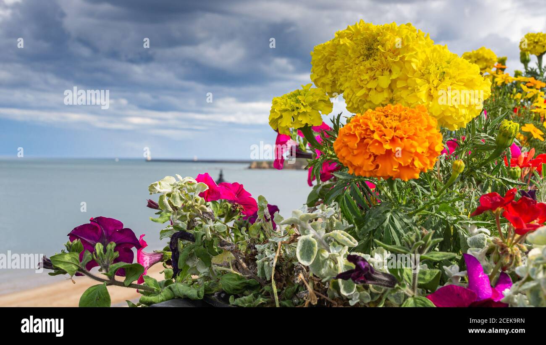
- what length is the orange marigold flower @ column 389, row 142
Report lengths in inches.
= 2.9
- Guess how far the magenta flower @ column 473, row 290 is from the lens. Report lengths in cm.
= 31.3
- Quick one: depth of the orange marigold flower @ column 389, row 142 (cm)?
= 35.5
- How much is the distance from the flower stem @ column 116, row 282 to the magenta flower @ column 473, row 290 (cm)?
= 24.4
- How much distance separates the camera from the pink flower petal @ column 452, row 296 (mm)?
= 310
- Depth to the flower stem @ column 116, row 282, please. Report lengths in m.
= 0.382
